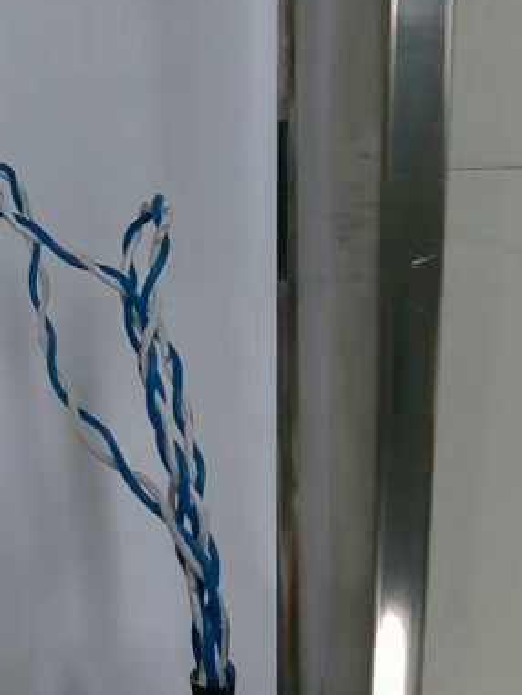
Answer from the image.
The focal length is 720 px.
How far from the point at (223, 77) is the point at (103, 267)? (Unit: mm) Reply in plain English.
Just about 44 mm.

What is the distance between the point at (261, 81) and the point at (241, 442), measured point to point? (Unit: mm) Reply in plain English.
My estimate is 75 mm.

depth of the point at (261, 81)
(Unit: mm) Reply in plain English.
It's 147 mm away.

